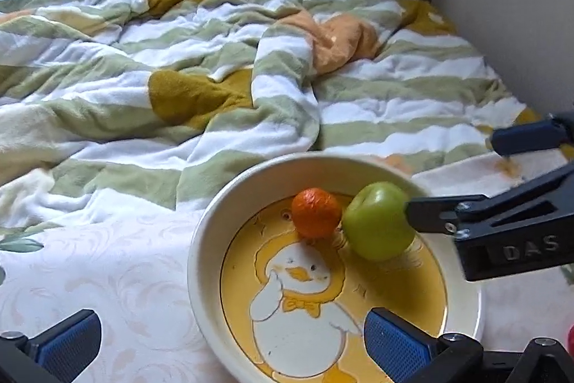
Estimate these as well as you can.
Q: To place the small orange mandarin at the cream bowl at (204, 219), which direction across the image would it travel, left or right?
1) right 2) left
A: 2)
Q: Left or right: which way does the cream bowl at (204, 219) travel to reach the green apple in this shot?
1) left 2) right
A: 2)
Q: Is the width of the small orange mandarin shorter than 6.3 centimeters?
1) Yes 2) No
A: 1)
